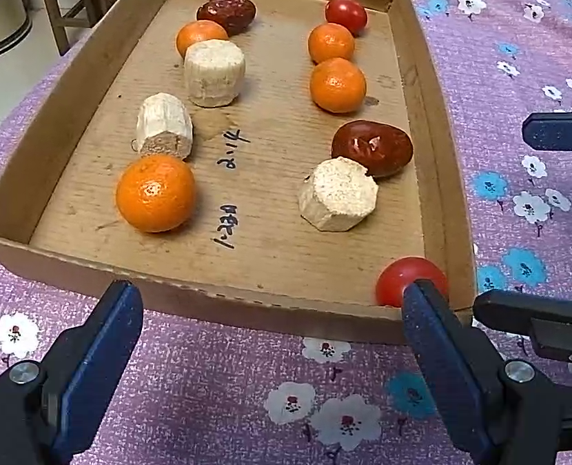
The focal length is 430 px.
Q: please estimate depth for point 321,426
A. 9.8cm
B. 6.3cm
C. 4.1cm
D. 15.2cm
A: D
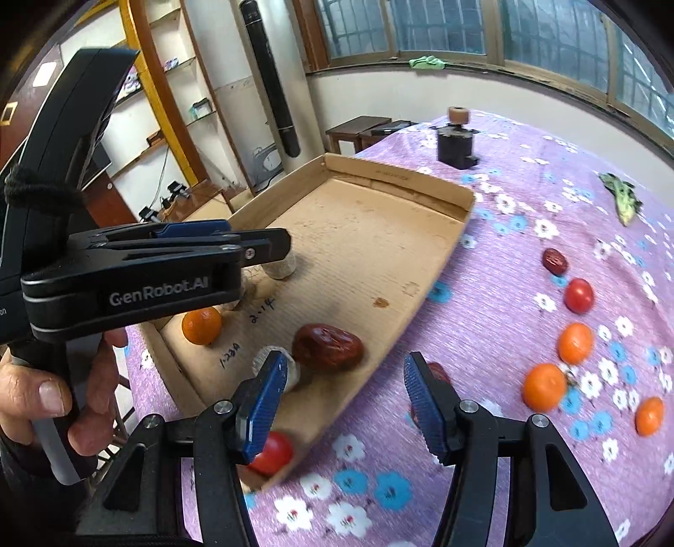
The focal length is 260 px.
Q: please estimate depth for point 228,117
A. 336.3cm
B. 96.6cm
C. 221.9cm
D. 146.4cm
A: D
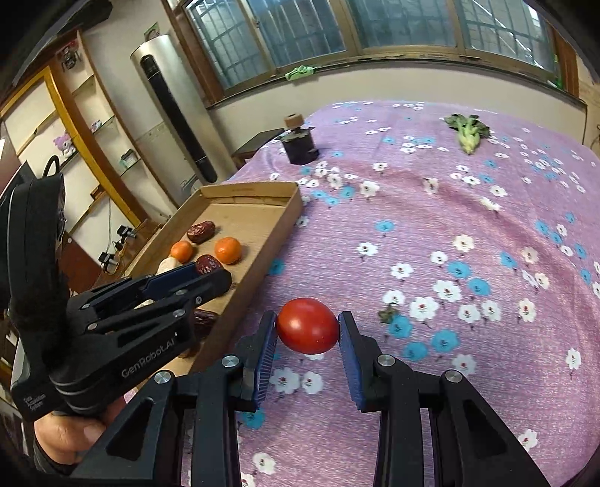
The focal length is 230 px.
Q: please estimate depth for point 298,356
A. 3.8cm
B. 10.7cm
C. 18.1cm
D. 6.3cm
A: C
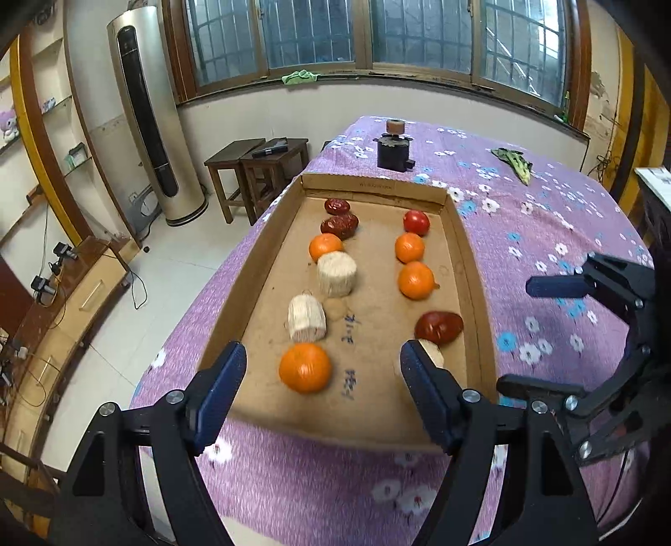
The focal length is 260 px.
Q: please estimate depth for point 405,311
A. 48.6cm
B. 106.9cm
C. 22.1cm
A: C
